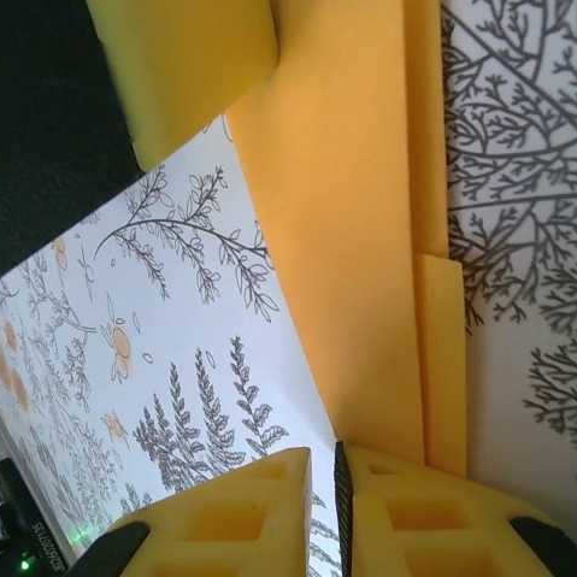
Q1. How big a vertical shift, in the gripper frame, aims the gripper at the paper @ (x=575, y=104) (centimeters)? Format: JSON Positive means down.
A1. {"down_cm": -7}

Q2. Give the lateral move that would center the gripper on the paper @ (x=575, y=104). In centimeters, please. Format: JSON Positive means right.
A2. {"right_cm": 3}

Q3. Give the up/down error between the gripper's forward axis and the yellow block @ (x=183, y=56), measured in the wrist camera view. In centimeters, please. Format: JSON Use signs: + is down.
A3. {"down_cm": -7}

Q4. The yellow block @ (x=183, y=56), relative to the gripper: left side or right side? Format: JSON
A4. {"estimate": "left"}

